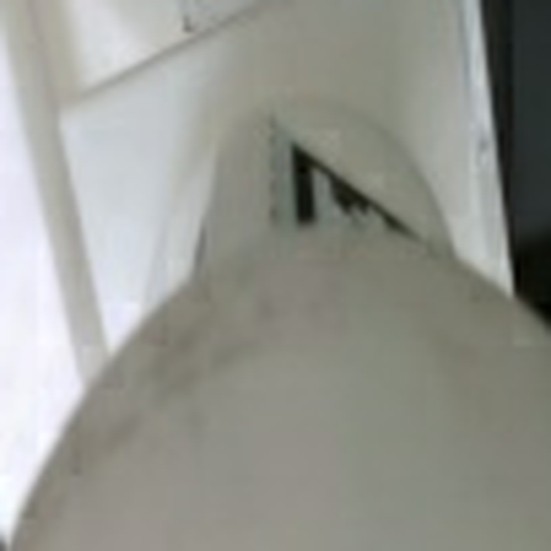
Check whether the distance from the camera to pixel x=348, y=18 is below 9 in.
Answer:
yes
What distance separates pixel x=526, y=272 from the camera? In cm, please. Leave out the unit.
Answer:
19.6
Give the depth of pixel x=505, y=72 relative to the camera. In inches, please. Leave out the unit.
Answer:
7.3
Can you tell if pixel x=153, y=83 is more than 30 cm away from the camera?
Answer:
no
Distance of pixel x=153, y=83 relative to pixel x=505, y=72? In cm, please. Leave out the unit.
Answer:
9.6
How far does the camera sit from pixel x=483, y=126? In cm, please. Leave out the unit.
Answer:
18.1
